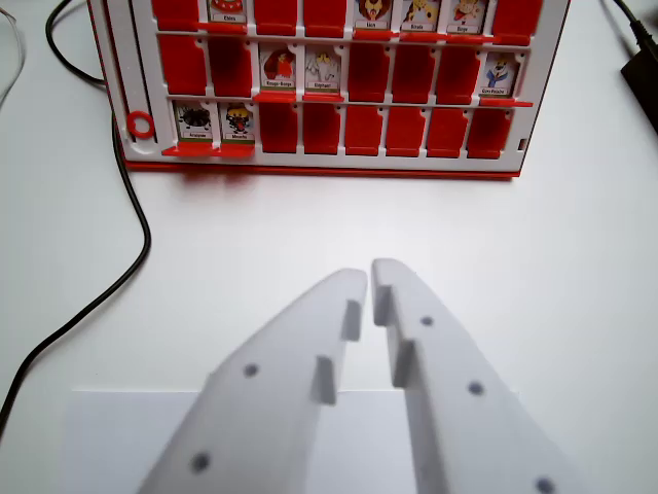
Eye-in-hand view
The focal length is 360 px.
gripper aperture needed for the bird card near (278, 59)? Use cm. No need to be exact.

Maybe 2 cm.

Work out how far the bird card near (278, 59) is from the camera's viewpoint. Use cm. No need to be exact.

Roughly 24 cm.

